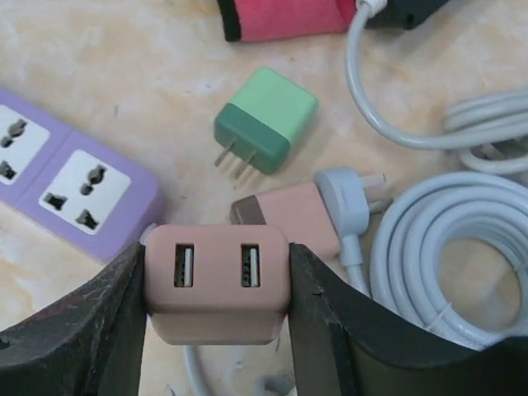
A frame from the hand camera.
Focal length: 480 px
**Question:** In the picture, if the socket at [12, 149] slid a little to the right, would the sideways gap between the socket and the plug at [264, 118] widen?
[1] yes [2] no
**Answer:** 2

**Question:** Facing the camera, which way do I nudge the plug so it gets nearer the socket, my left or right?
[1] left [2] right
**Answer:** 2

